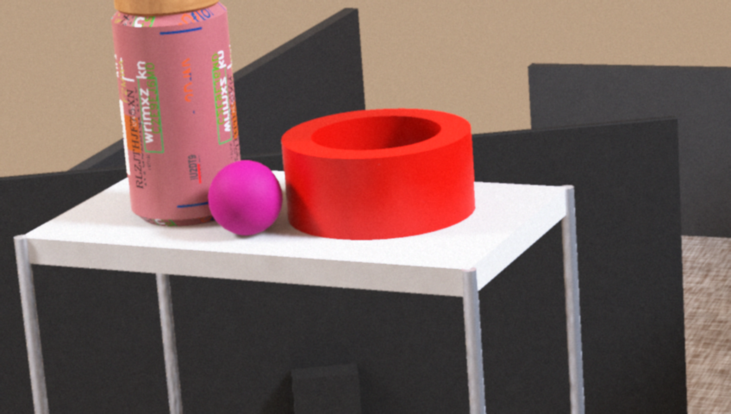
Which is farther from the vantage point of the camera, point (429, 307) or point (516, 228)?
point (429, 307)

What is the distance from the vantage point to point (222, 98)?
4.459 ft

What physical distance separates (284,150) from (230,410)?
2.181ft

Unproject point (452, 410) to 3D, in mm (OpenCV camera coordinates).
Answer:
(74, 173, 1992)

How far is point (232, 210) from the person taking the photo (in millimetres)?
1323

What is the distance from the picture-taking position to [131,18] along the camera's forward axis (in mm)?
1341

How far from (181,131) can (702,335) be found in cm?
154.1

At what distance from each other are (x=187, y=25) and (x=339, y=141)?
0.121 m

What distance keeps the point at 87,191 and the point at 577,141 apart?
40.5cm

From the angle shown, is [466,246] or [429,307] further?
[429,307]

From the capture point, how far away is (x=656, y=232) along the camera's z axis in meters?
1.962

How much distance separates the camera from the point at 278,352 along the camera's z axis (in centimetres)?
196.4

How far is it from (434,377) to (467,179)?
25.93 inches

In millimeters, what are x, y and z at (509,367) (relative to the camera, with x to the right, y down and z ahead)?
(122, 136, 1985)

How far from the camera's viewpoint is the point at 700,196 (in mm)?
3139

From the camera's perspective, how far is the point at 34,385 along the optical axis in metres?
1.396

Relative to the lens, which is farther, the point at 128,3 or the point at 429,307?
the point at 429,307

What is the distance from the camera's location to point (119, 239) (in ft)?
4.447

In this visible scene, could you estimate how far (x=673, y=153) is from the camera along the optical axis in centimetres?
194.4

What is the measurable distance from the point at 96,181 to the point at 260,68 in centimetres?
106.7

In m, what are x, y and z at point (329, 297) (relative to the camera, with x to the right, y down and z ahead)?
(-0.030, 0.075, 1.954)
